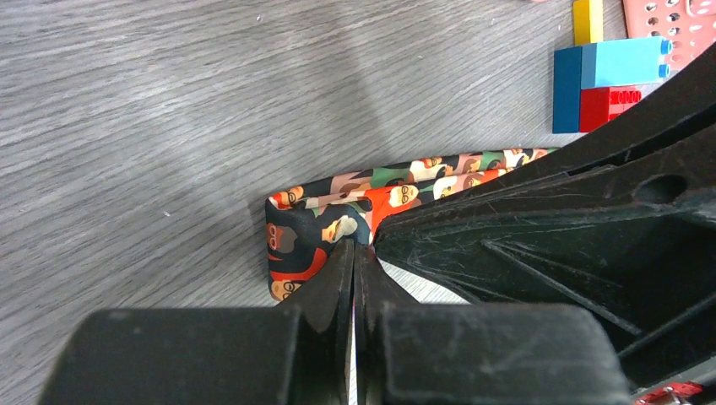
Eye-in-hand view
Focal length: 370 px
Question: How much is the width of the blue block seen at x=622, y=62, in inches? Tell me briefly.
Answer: Somewhere near 1.2 inches.

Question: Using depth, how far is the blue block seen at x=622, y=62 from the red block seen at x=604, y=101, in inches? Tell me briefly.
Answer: Just about 1.2 inches.

